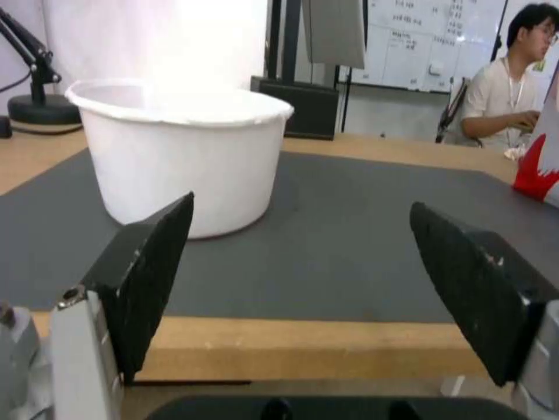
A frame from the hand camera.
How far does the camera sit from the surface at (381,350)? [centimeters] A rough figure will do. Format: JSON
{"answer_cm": 22}
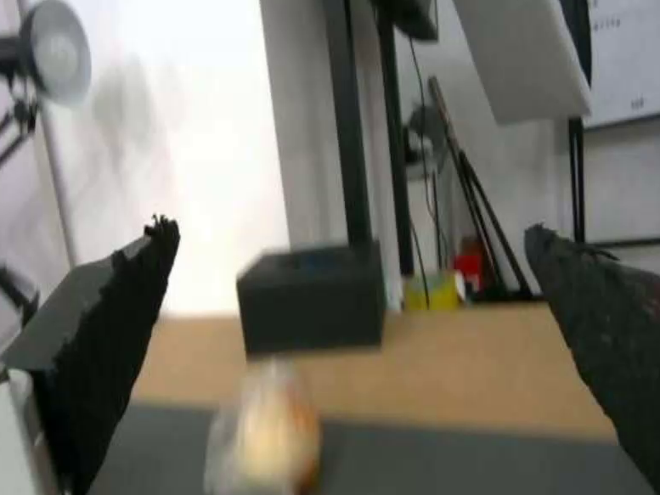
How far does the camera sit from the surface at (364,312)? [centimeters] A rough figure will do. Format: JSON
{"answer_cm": 57}
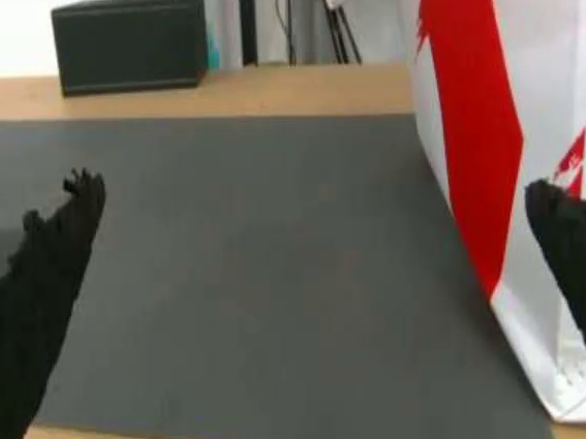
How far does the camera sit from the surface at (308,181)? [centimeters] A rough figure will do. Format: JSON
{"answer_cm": 43}
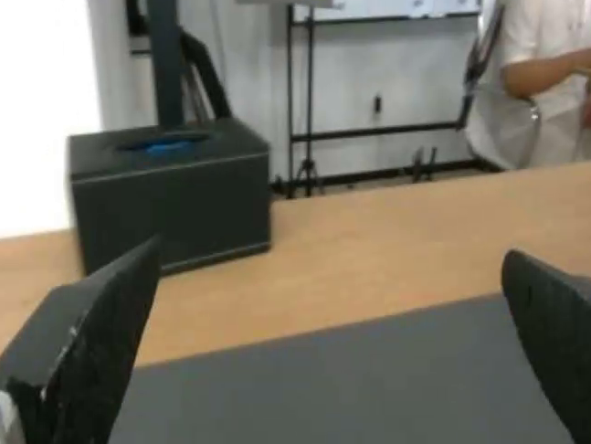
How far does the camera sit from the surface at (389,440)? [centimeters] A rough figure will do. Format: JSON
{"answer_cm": 31}
